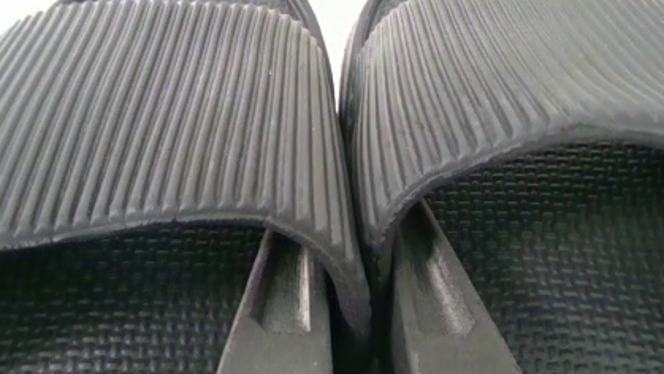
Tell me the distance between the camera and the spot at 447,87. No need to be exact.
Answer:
82 mm
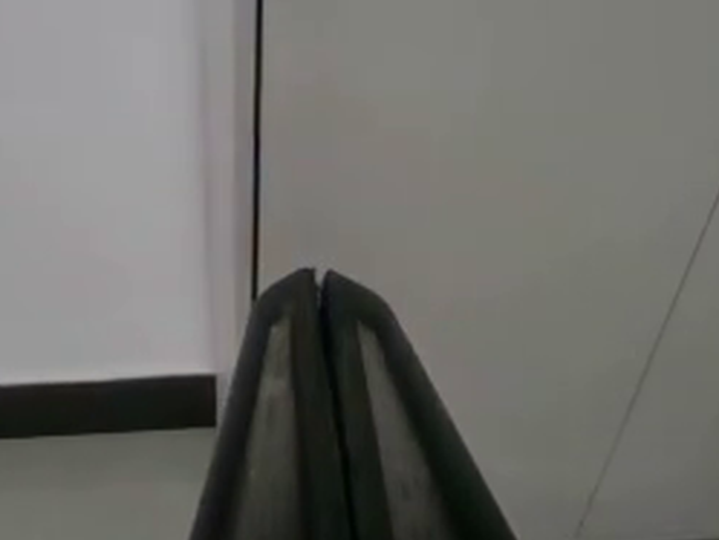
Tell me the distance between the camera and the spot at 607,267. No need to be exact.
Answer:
575 mm
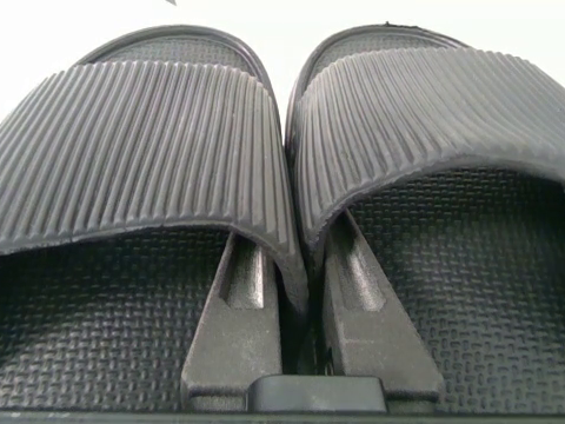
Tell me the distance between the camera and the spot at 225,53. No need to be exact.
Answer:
129 mm
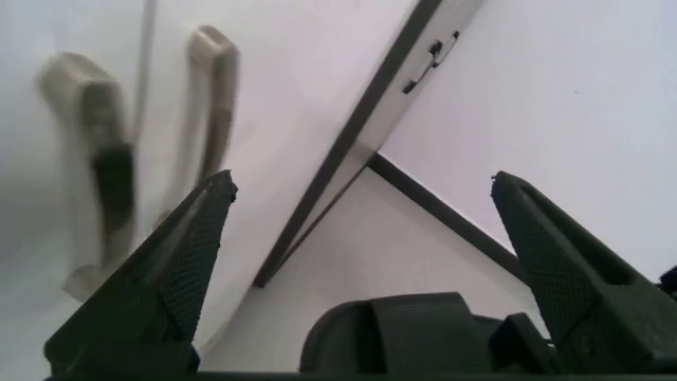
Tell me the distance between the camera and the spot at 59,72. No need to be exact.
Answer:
106 mm
